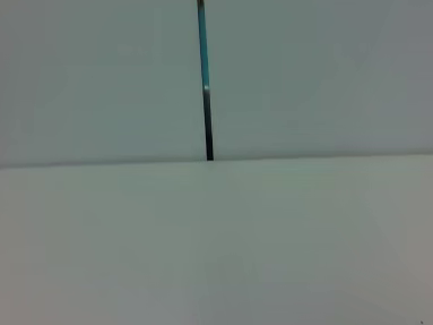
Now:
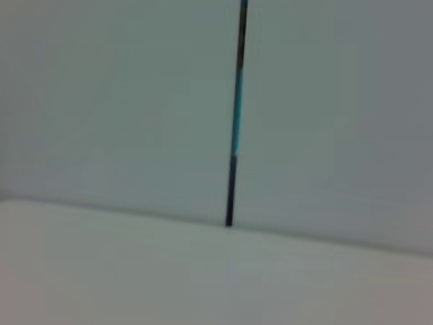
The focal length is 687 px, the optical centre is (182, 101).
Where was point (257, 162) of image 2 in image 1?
[230, 96]
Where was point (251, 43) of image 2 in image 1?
out of view
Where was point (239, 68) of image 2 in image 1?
[201, 8]
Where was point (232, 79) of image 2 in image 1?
[196, 20]
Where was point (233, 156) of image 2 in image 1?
[205, 93]
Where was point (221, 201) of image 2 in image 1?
[200, 138]
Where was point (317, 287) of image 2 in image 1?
[303, 203]
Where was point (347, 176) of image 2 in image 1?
[317, 95]
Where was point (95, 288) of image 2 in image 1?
[96, 241]
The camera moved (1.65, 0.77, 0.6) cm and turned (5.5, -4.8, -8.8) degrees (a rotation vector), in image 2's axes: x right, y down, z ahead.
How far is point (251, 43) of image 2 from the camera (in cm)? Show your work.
Match in image 1: out of view, so can't triangulate
Depth by eye: about 37.4 cm
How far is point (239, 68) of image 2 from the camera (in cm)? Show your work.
Match in image 1: (201, 8)
Lens distortion: small
Corrected for the turn = (201, 8) rotated by (-5.5, 4.8, 8.8) degrees = (267, 82)
Shift in x = 267 - 239 = 28 px
Pixels from centre = 267 - 182 = 85 px
Depth = (focal length * move right - pixels from centre * move ahead) / shift = (687 * 1.65 - 85 * 0.6) / 28 = (1133.55 - 51) / 28 = 1082.55 / 28 = 38.7 cm
